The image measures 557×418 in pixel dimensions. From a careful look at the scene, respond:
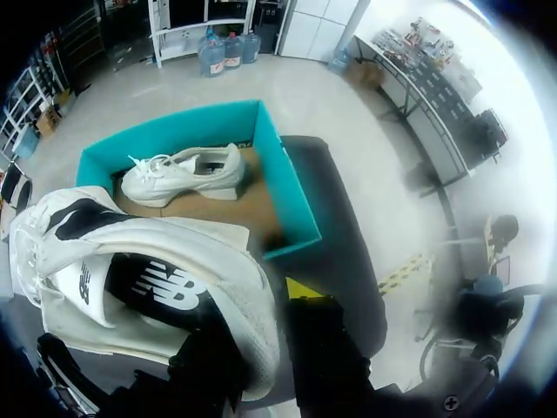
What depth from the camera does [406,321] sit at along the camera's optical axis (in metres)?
1.134

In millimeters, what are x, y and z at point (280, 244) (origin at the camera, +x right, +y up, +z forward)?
(17, -69, 385)

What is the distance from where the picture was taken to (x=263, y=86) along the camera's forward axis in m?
1.612

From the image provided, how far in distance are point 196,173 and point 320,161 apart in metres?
0.325

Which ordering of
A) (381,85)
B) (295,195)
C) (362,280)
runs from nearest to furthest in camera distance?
(295,195), (362,280), (381,85)

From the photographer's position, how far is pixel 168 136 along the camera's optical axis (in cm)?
30.9

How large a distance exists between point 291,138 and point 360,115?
1.851m

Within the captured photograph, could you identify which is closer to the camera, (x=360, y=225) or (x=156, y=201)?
(x=156, y=201)

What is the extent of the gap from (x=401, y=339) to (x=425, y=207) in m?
1.424

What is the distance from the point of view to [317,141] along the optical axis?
49.8 cm

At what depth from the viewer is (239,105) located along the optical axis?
12.00 inches

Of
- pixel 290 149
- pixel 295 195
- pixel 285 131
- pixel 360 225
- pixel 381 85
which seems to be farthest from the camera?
pixel 381 85

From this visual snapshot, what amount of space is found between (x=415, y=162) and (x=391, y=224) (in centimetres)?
110.6

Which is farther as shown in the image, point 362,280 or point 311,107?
point 311,107

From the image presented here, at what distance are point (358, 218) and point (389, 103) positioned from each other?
2125 mm

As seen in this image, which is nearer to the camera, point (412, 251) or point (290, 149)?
point (290, 149)

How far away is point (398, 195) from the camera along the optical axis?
149.7cm

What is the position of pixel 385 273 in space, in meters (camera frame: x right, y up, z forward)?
(0.931, -0.505, 1.242)

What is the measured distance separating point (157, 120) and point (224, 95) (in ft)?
5.165

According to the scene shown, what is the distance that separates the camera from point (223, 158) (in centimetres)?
32.1

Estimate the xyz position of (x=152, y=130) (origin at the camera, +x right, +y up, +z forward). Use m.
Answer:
(-0.230, 0.156, 0.273)

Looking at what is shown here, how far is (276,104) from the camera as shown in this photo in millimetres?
1545

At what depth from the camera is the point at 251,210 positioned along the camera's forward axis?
0.398 metres
